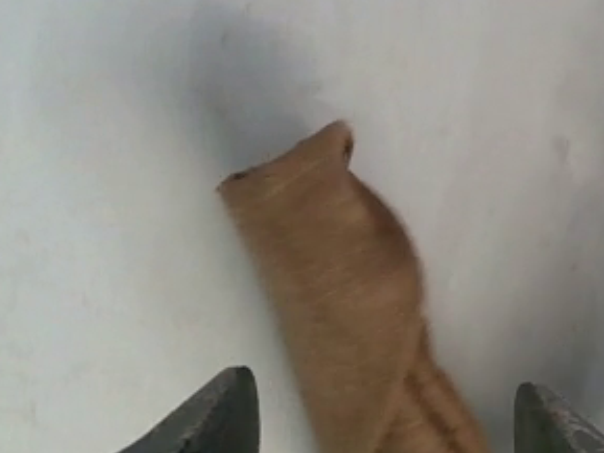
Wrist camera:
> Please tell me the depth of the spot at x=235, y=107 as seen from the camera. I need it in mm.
The estimated depth of the spot at x=235, y=107 from the camera is 304 millimeters.
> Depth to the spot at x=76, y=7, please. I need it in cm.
The camera sees the spot at x=76, y=7 at a depth of 27.8 centimeters.
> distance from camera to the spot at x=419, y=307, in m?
Relative to the camera, the spot at x=419, y=307 sits at a depth of 0.296 meters.
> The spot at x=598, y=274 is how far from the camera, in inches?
In camera coordinates, the spot at x=598, y=274 has a depth of 15.6 inches.
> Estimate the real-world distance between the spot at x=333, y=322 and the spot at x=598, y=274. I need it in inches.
The direct distance between the spot at x=333, y=322 and the spot at x=598, y=274 works out to 6.6 inches.
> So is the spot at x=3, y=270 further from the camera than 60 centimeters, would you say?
no
